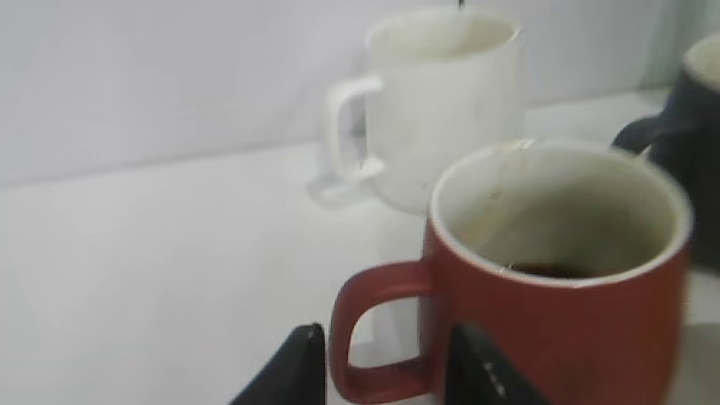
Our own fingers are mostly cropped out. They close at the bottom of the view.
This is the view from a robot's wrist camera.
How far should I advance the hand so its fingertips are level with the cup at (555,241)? 4.1 inches
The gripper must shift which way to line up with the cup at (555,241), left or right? right
